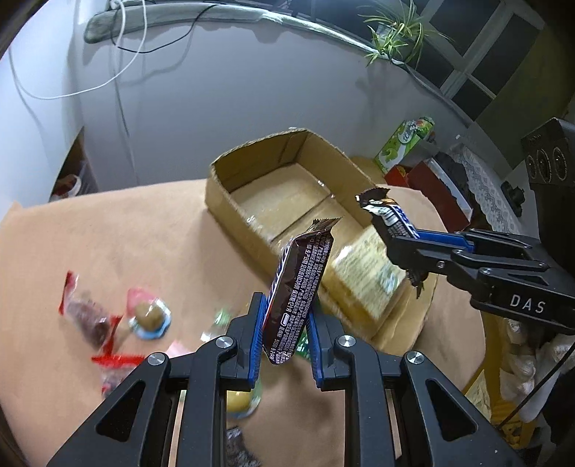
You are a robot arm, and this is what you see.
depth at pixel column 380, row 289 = 21.9 centimetres
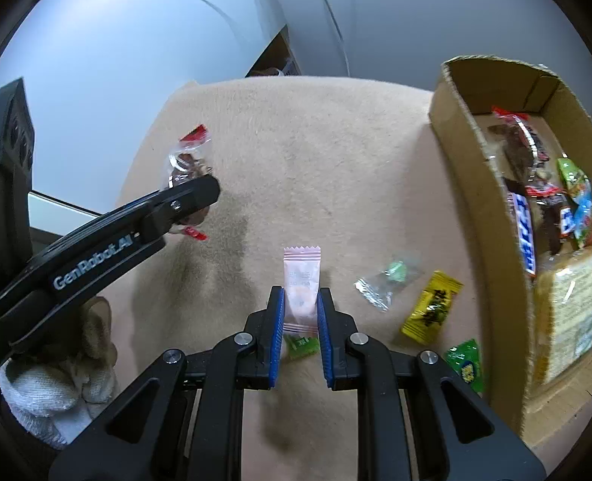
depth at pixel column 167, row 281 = 19.6 centimetres
